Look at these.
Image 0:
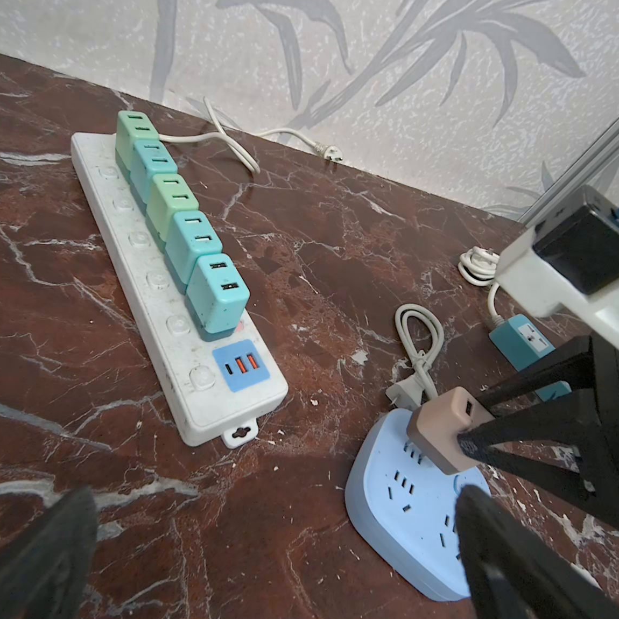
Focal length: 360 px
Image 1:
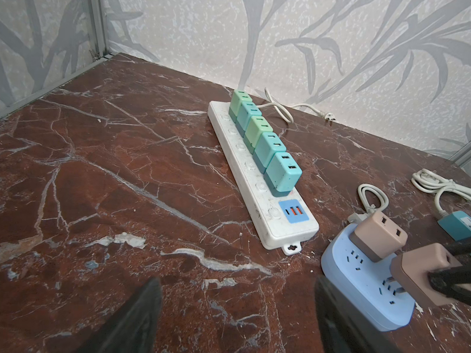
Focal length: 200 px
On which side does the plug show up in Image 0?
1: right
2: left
1: right
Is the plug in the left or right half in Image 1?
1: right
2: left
1: right
